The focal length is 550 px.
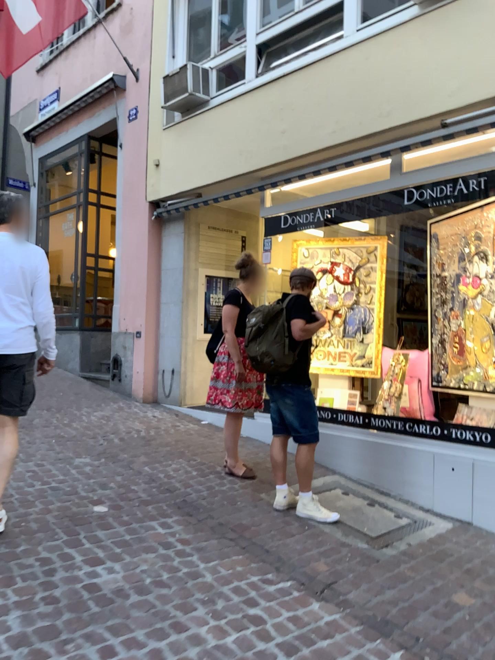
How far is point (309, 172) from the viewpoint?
4.80 meters

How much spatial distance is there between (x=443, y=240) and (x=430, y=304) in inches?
21.8

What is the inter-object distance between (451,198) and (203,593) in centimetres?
318

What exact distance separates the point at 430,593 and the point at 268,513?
1.14 m

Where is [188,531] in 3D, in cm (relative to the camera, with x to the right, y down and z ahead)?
(-34, 122, 323)

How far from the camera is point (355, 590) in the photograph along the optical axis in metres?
2.81

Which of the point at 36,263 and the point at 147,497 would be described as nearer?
the point at 36,263

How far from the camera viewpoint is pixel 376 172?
4496 millimetres

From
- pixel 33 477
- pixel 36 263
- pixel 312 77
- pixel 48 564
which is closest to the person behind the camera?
pixel 48 564

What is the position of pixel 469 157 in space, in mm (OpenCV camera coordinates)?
(1646, -1224, 4066)

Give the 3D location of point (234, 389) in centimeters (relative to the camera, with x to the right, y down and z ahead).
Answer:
(-9, 51, 425)

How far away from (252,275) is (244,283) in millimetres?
95

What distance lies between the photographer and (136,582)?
258 centimetres

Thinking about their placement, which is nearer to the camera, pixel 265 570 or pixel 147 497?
pixel 265 570

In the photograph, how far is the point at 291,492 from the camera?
383cm

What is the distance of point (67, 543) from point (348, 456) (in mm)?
2459

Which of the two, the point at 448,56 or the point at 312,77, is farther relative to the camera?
the point at 312,77

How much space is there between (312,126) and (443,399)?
2577 millimetres

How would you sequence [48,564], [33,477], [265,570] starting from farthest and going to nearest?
[33,477] → [265,570] → [48,564]

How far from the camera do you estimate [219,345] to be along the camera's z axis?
4.38 metres

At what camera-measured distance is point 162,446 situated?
4.77 m

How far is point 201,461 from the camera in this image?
4477 mm

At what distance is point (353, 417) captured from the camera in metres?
4.67
